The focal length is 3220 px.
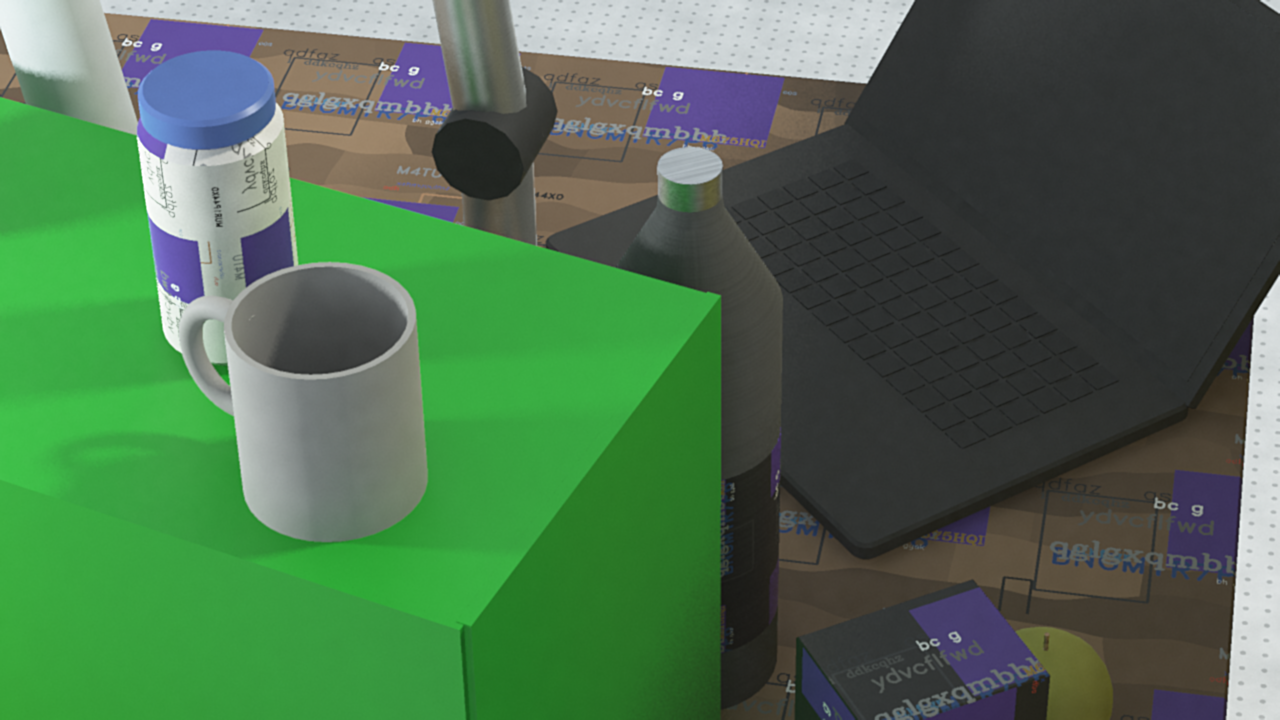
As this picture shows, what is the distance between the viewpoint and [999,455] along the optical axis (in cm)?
178.5

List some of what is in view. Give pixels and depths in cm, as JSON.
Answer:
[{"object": "laptop", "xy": [1008, 249], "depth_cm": 193.0}, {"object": "jar", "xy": [213, 183], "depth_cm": 134.7}]

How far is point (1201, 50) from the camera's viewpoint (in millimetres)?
1853

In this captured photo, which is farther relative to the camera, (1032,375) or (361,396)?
(1032,375)

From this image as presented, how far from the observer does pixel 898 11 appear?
131.23 inches

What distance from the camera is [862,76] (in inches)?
127.51

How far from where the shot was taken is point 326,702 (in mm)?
1345

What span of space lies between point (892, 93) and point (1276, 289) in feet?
3.383

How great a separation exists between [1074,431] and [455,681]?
23.61 inches

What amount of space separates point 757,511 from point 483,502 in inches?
10.62

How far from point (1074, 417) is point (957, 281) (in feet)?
0.455

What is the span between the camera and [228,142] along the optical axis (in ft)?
4.394

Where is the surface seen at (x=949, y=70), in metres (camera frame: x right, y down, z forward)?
(0.191, -0.179, 1.988)

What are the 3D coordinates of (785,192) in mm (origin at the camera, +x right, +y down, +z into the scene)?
(90, -103, 1984)

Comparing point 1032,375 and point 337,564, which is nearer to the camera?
point 337,564

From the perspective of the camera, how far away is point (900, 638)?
1.444m

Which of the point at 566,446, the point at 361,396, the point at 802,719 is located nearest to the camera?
the point at 361,396

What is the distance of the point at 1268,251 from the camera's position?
5.891ft
